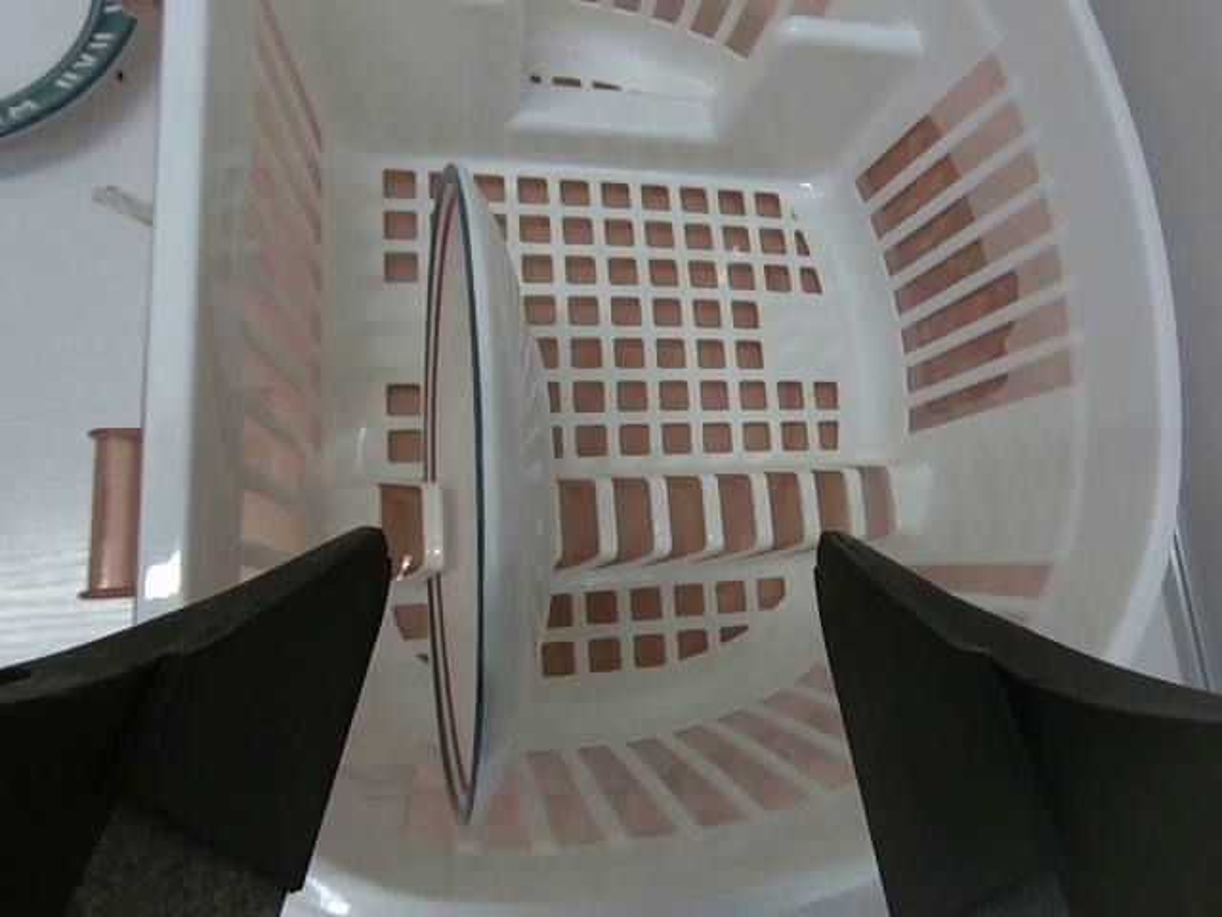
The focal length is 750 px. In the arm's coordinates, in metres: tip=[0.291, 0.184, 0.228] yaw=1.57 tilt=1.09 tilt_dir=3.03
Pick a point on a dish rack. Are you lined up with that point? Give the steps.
Dish rack: pixel (837, 247)
Where the gripper would land if lowered straight down: (527, 583)
Gap right in the picture ~ 0.164 m
Gap up in the picture ~ 0.185 m
Picture right, in the arm's axes = (cos(yaw), sin(yaw)) = (cos(1.57), sin(1.57)) = (0.001, 1.000)
Picture up, in the arm's axes = (-sin(yaw), cos(yaw)) = (-1.000, 0.001)
Move = gap right * picture right + gap up * picture up = 0.164 * (0.001, 1.000) + 0.185 * (-1.000, 0.001) = (-0.185, 0.164) m
Goal = tip + move = (0.291, 0.184) + (-0.185, 0.164) = (0.106, 0.348) m
Distance to move = sqrt((-0.185)**2 + 0.164**2) = 0.247 m
Lined up (within 0.02 m)? 0.247 >= 0.02, so no
